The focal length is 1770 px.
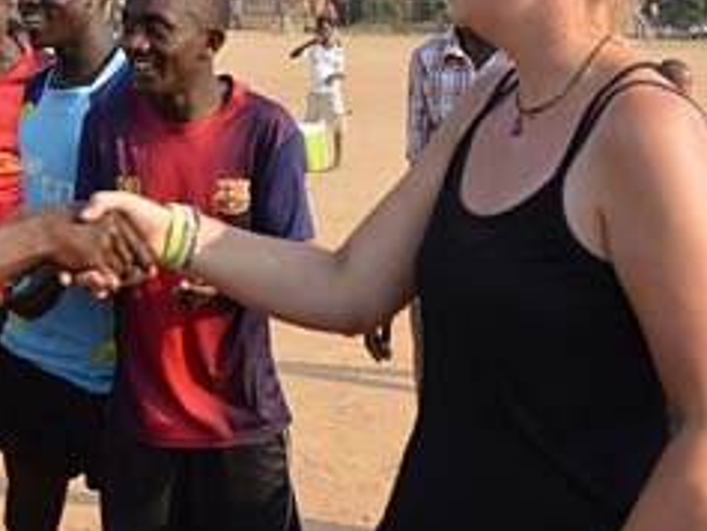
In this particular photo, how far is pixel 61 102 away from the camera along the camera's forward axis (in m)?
5.77

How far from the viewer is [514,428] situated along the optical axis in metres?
2.89

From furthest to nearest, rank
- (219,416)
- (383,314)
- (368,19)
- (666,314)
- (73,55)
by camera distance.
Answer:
1. (368,19)
2. (73,55)
3. (219,416)
4. (383,314)
5. (666,314)

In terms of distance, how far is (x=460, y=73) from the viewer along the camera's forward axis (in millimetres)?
7480

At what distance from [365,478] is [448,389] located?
5.04 m

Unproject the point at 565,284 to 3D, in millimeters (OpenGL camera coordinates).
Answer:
(315, -29, -2812)

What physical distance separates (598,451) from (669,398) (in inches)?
5.9

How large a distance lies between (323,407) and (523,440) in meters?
6.42

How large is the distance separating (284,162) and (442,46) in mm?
2918

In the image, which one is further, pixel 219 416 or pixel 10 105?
pixel 10 105

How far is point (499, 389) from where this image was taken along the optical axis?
289 cm

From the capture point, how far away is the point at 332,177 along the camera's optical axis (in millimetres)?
19015

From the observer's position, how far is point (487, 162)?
9.97 feet

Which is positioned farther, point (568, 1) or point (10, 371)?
point (10, 371)

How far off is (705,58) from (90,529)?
3268 centimetres

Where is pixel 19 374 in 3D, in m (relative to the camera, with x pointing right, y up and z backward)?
(-1.02, -0.34, -5.38)

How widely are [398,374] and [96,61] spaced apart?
15.0 feet

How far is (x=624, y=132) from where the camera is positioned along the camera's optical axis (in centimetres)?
277

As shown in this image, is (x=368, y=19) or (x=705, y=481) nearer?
(x=705, y=481)

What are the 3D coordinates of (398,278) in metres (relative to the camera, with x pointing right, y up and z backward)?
(0.08, -0.02, -3.32)

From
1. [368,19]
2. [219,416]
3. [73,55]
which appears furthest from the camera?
[368,19]

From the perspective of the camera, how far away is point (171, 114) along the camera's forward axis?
4.88m

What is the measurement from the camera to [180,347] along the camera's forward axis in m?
4.66
